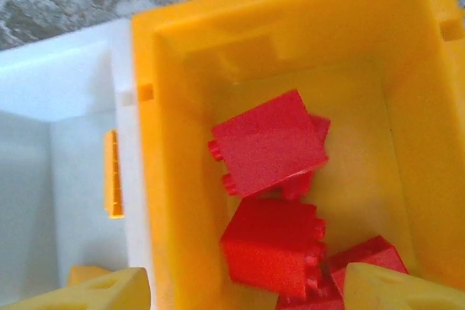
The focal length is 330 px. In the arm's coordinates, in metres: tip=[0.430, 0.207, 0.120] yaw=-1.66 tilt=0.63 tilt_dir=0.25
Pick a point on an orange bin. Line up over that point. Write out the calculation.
Orange bin: pixel (174, 164)
Spot straight below the gripper: (273, 256)
Error right in the picture ≈ -0.035 m
Error up in the picture ≈ 0.038 m
Picture right, in the arm's axes = (cos(yaw), sin(yaw)) = (cos(-1.66), sin(-1.66)) = (-0.089, -0.996)
Picture up, in the arm's axes = (-sin(yaw), cos(yaw)) = (0.996, -0.089)
Move = error right × picture right + error up × picture up = -0.035 × (-0.089, -0.996) + 0.038 × (0.996, -0.089) = (0.041, 0.031) m
New position = tip + move = (0.430, 0.207) + (0.041, 0.031) = (0.471, 0.238) m
Length of the move = √(0.041² + 0.031²) = 0.051 m
Already lined up (within 0.02 m)? 0.051 ≥ 0.02, so no
